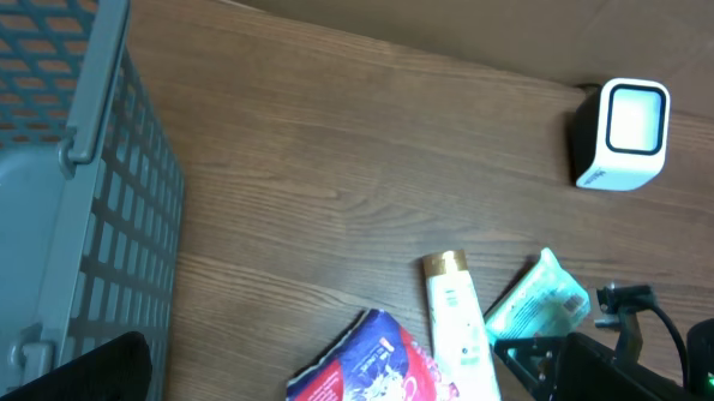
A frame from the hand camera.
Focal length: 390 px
| pre-approach TCP alignment for the grey basket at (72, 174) | 14.7 cm to the left, then 0.2 cm up |
| the blue-green packet sideways correction | 22.9 cm to the right |
